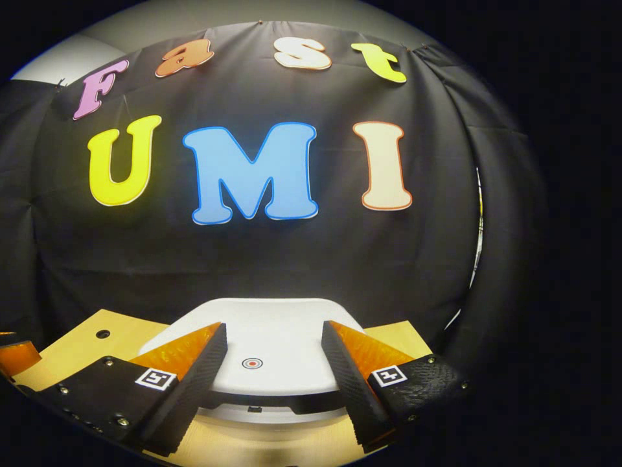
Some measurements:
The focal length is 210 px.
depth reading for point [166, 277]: 479 millimetres
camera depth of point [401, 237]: 578 millimetres
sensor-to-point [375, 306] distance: 607 millimetres
